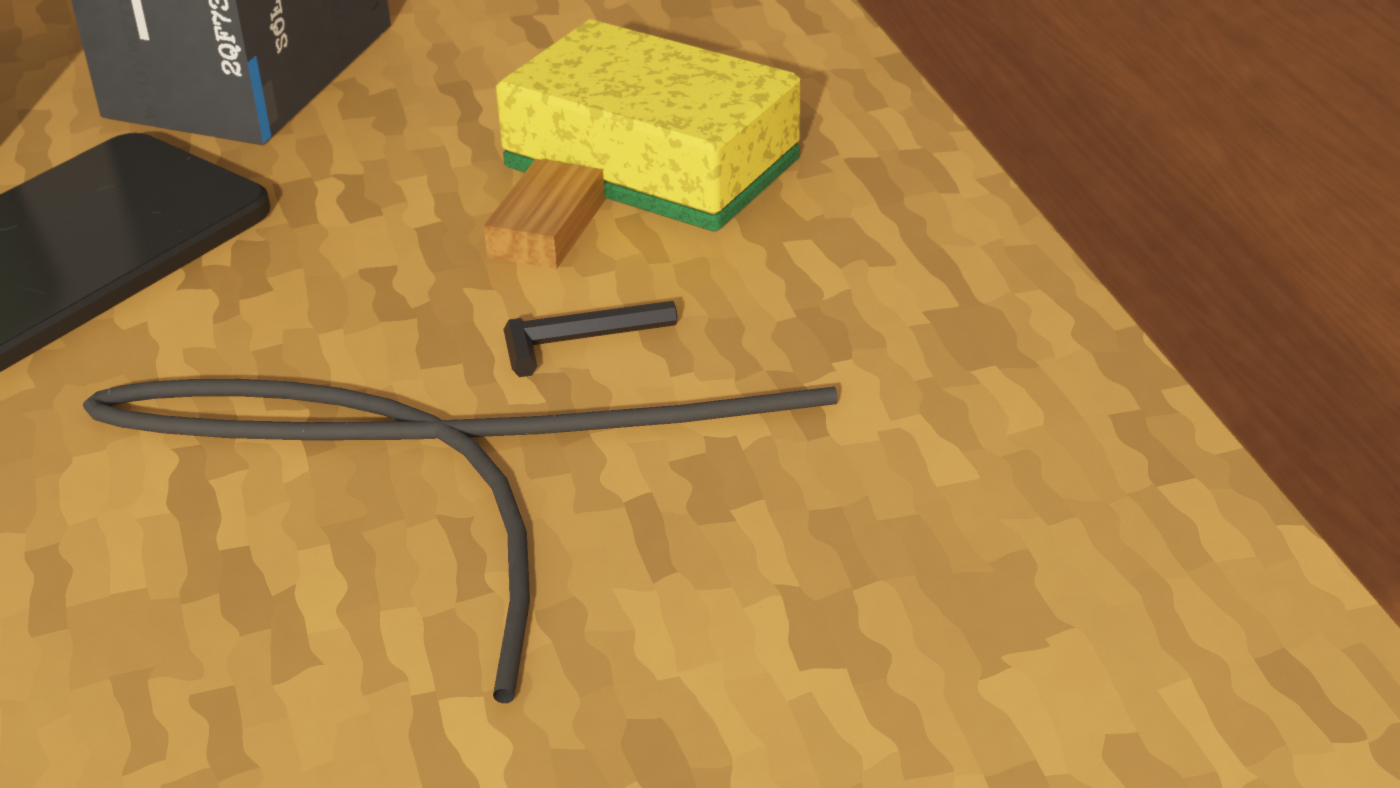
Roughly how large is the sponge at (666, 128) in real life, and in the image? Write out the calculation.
Physical span ≈ 10.1 cm
Edge pixels: (497, 84), (793, 162)
Span in pixels = √((793 - 497)² + (162 - 84)²) = 306 px
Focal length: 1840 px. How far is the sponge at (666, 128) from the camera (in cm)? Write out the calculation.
Depth = focal length × physical span / span in pixels = 1840 × 10.1 / 306 = 60.7 cm
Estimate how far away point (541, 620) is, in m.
0.452
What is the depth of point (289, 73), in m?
0.647
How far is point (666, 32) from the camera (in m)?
0.703
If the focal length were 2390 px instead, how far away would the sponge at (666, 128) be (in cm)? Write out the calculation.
Depth = focal length × physical span / span in pixels = 2390 × 10.1 / 306 = 78.9 cm
